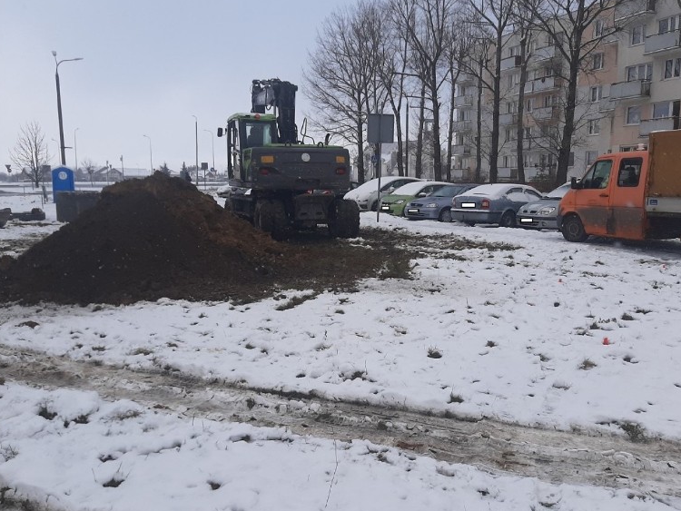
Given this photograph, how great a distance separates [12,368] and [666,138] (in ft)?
38.5

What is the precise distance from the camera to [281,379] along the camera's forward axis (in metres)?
5.15

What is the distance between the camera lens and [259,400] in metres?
4.76

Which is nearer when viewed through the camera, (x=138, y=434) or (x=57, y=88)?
(x=138, y=434)

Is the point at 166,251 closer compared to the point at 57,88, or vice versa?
the point at 166,251

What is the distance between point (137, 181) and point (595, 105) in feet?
131

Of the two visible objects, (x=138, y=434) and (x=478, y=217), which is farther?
(x=478, y=217)

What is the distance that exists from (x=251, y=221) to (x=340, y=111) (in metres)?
28.8

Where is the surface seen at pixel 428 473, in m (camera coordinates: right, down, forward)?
(0.57, 1.42, 3.60)

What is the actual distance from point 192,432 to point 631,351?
4416mm

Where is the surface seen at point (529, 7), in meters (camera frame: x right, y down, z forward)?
(9.02, -11.82, 26.36)

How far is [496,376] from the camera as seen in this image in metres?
5.22

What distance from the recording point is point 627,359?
18.3 feet

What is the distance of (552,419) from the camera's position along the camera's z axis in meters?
4.39

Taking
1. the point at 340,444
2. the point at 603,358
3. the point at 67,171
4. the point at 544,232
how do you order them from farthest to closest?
1. the point at 67,171
2. the point at 544,232
3. the point at 603,358
4. the point at 340,444

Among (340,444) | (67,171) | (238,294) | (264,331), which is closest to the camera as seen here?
(340,444)

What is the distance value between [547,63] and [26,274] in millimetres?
45022

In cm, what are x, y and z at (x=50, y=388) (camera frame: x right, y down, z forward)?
(-265, 121, 501)

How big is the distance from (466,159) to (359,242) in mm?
54316

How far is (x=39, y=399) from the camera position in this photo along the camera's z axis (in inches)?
184

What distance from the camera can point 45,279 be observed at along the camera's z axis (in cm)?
839

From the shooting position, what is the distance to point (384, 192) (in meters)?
25.0

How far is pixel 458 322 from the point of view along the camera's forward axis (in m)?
6.78
